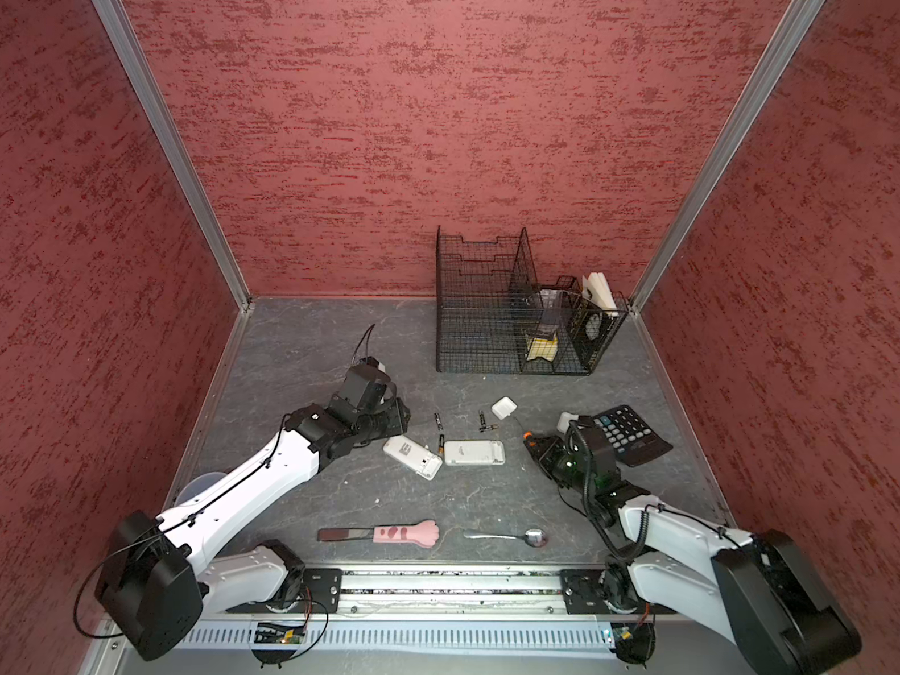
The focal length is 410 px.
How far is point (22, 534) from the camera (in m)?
0.578
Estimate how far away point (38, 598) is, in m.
0.604
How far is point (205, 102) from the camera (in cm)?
85.1
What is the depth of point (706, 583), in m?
0.529
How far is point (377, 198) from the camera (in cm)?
101.0
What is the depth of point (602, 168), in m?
0.956
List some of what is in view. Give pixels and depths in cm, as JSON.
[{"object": "black wire basket", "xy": [494, 315], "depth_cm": 120.5}, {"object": "pink cat paw knife", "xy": [425, 534], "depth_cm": 79.6}, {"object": "metal spoon", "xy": [536, 538], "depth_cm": 79.4}, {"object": "white papers in basket", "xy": [594, 287], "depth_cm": 99.8}]
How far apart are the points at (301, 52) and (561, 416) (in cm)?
94.2
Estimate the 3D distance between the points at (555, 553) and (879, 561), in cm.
46.7
